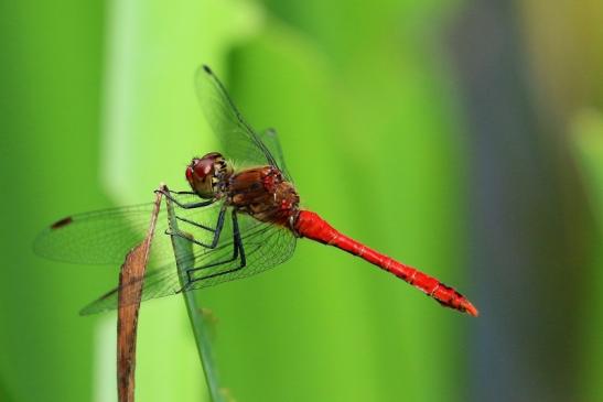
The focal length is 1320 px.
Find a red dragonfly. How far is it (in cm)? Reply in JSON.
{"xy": [221, 218], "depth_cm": 14.7}
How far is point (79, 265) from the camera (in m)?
0.14
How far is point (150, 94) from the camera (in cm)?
13.7
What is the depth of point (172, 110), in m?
0.14
